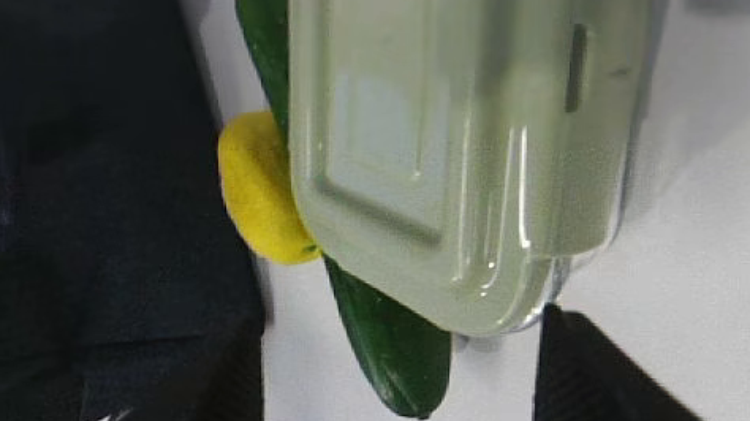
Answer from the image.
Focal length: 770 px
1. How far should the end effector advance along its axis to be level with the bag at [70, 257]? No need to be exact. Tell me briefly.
Still 21 cm.
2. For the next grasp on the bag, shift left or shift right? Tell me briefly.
Confirmed: left.
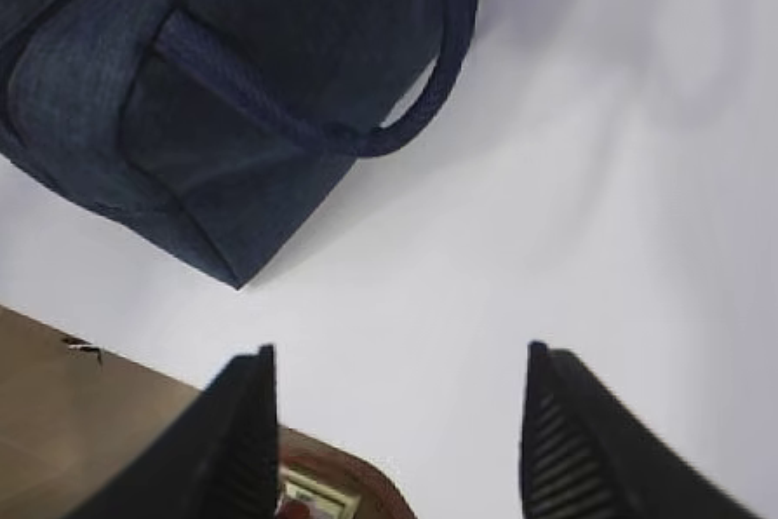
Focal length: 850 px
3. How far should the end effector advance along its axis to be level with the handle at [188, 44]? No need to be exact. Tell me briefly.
Still 21 cm.
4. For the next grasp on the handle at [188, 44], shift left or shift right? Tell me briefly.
Confirmed: left.
